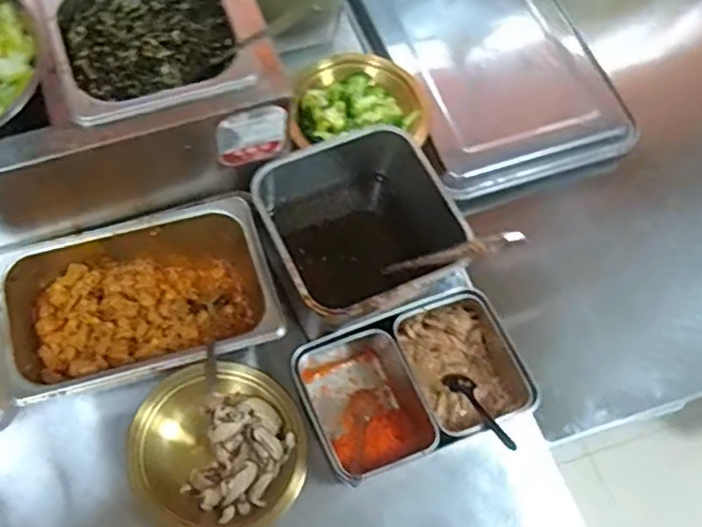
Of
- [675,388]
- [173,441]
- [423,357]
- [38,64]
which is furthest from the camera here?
[675,388]

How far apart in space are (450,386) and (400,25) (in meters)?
0.569

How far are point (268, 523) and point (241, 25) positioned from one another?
1.561 feet

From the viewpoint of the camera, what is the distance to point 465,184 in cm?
85.3

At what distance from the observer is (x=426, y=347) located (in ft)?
2.311

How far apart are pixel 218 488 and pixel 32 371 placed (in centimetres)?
22.0

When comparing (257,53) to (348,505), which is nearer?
(257,53)

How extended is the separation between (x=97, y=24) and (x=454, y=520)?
0.589 m

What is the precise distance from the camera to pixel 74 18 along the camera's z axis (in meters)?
0.604

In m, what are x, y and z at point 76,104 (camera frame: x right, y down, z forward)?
(-0.237, -0.135, 0.555)

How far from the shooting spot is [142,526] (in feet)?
1.996

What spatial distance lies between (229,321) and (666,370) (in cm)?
51.5

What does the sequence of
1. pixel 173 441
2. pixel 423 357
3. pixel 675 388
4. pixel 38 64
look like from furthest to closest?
pixel 675 388 → pixel 423 357 → pixel 173 441 → pixel 38 64

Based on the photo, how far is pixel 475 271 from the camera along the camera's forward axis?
2.783 feet

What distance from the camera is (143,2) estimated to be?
2.067ft

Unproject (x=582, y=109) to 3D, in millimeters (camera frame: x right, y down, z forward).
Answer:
(287, -191, 907)

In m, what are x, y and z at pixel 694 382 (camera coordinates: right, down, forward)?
(0.390, 0.141, 0.805)

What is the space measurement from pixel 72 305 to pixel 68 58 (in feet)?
0.773

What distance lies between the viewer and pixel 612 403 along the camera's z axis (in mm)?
776

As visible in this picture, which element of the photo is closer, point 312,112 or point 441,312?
point 441,312

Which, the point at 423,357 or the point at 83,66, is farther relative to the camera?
the point at 423,357

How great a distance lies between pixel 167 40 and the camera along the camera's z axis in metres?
0.640

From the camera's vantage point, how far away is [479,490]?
67.6cm
